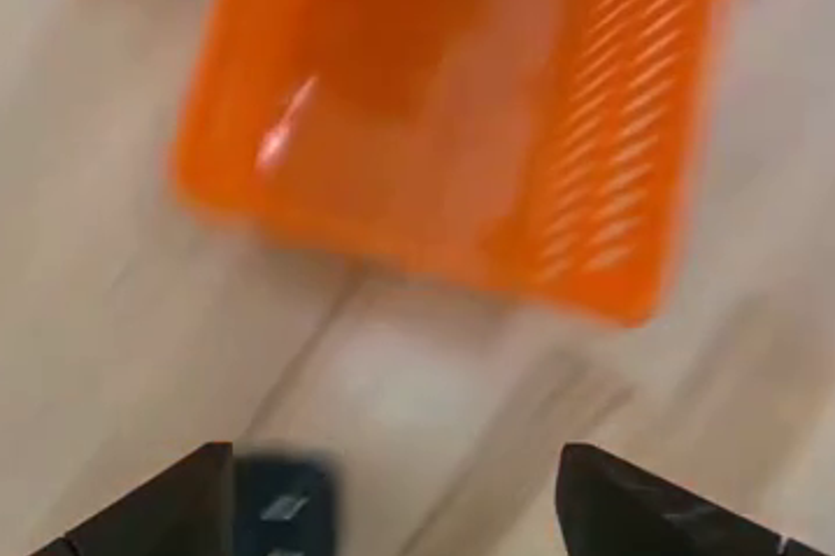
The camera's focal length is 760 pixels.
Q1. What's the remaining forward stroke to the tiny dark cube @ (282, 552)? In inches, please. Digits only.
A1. 3

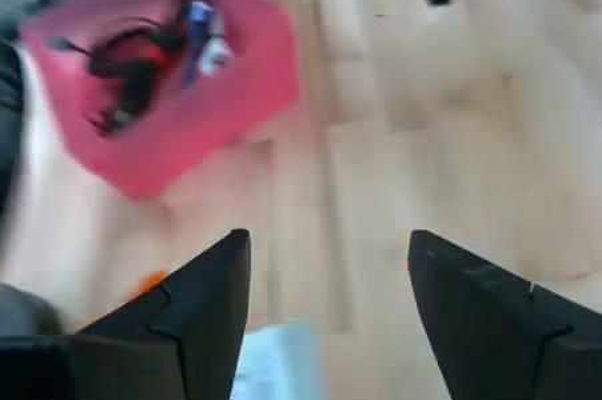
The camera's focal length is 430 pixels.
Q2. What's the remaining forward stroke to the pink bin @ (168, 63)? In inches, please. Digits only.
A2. 14

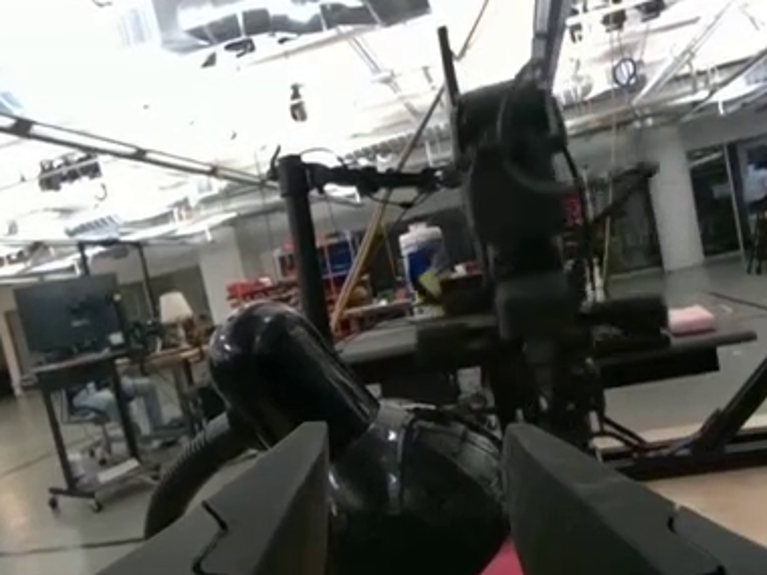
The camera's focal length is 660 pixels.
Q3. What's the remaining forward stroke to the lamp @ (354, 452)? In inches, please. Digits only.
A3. 7

